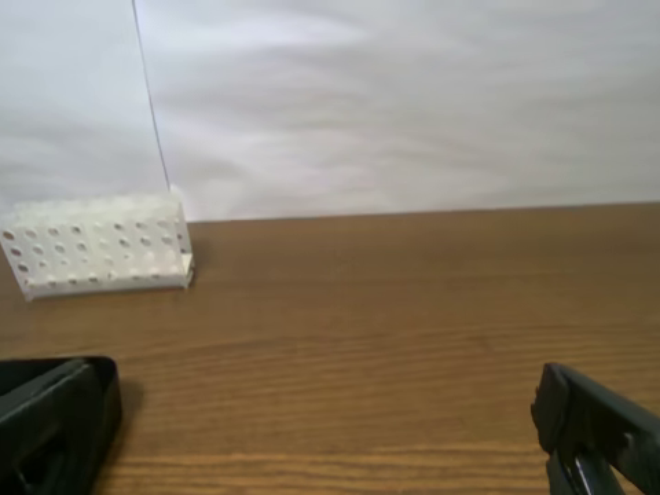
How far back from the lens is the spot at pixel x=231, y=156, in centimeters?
Depth: 60.0 centimeters.
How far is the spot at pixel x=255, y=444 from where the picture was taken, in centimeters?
It's roughly 31.7 centimeters from the lens.
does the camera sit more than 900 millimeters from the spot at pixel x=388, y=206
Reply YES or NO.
NO
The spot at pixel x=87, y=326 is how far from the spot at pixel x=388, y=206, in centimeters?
Somewhere around 40.9 centimeters.
